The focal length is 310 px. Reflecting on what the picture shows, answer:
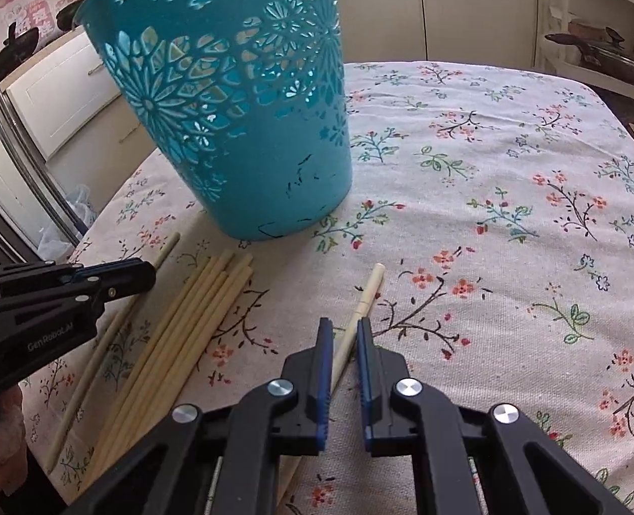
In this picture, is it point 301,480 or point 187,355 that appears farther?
point 187,355

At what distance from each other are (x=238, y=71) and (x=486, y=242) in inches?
5.45

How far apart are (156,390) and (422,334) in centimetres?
13.1

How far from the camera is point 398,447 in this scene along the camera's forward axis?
0.065 m

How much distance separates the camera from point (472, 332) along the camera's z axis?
115 millimetres

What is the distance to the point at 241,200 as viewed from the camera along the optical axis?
0.153m

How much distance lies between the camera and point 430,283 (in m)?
0.136

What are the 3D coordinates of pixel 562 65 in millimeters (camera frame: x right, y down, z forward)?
(583, -473, 459)

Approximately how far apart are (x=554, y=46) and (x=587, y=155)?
63.5 cm

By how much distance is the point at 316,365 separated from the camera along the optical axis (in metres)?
0.093

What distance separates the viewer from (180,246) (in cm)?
19.5

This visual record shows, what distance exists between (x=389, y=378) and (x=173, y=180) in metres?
0.248

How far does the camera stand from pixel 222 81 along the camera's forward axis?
10.0 centimetres

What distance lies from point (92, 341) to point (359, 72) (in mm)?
363

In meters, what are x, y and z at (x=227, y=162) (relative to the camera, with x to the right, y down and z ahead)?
(-0.041, -0.043, 0.131)

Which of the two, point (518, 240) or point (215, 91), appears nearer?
point (215, 91)

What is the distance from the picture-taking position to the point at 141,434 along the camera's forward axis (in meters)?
0.116

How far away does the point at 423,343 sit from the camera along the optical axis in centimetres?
11.9

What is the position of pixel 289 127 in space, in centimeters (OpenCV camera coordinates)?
(-1.3, -5.7, 12.7)

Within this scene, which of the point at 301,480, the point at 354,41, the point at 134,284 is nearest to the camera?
the point at 301,480

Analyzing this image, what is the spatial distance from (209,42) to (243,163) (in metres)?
0.058

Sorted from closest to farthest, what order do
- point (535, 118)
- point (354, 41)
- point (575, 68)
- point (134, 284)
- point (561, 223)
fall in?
1. point (561, 223)
2. point (134, 284)
3. point (535, 118)
4. point (575, 68)
5. point (354, 41)

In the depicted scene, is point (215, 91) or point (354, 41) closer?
point (215, 91)
